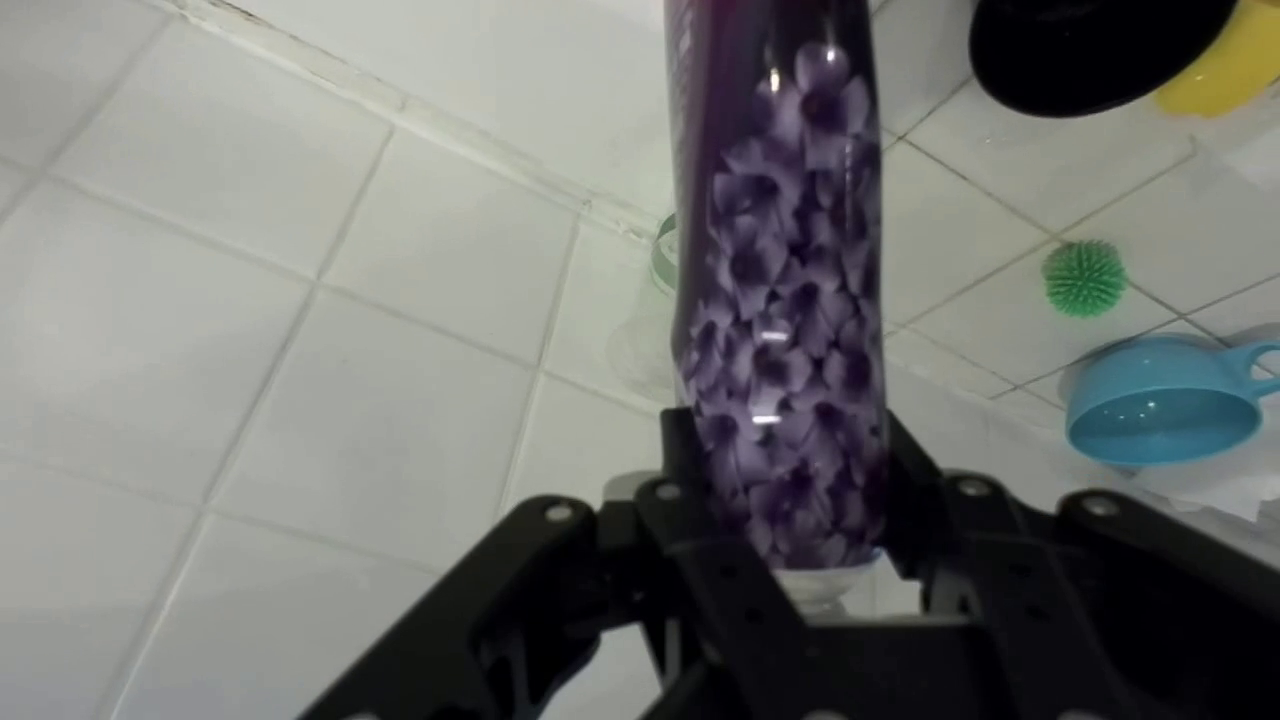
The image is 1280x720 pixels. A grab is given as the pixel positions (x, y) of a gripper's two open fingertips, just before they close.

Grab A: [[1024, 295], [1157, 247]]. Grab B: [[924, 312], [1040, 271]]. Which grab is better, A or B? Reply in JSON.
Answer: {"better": "A", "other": "finger_hits_object"}

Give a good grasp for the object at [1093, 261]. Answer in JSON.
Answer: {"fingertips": [[1033, 288], [1141, 250]]}

